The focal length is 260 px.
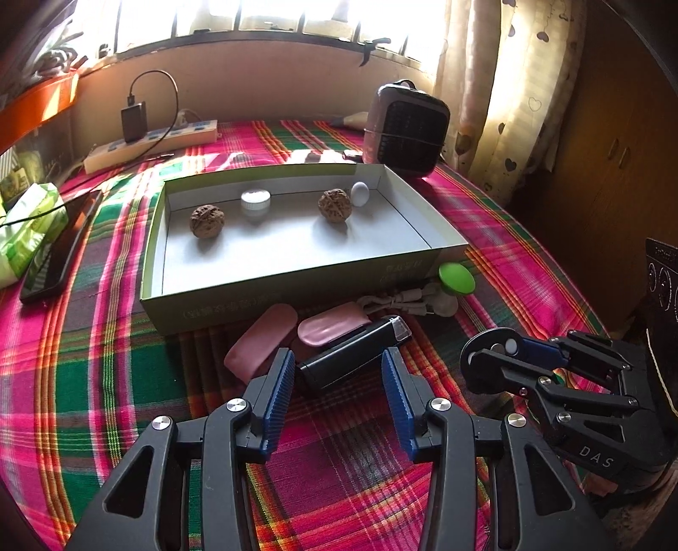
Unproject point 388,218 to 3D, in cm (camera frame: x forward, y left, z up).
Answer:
(26.4, -5.2, 7.4)

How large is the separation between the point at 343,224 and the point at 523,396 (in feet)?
0.67

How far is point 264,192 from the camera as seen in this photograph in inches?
8.71

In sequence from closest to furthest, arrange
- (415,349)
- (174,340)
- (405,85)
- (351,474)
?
(351,474) → (174,340) → (415,349) → (405,85)

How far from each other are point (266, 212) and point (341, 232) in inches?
2.81

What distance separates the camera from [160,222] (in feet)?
0.55

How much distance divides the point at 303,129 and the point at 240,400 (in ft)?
1.68

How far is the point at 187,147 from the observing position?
1.055ft

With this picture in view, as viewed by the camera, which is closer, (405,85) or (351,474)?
(351,474)

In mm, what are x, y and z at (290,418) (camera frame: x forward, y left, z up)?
(124, 26, -69)

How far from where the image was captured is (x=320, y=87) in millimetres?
472

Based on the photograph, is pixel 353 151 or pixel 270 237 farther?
pixel 353 151

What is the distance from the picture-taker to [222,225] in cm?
19.3

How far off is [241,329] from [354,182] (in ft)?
0.69

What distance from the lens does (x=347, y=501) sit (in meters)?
0.10

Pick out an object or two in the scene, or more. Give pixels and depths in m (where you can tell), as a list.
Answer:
- power strip (151, 137): 0.291 m
- tissue pack (30, 221)
- phone (59, 250)
- white ball (360, 194): 0.253 m
- white cap (255, 199): 0.211 m
- green box (297, 297): 0.161 m

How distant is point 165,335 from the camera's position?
13.6cm

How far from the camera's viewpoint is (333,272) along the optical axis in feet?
0.51
